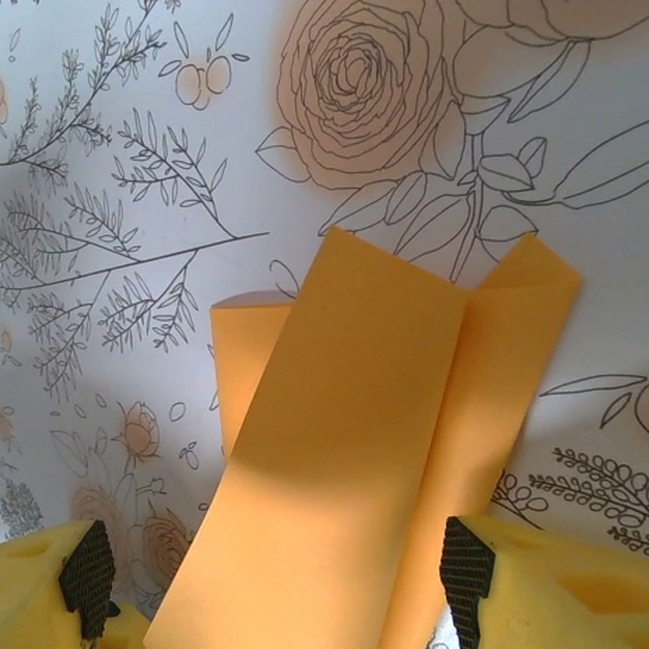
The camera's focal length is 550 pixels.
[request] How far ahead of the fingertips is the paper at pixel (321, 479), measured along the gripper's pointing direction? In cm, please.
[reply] 0.6
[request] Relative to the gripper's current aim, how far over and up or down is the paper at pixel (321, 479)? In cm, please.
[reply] 0.8 to the right, then 0.9 up
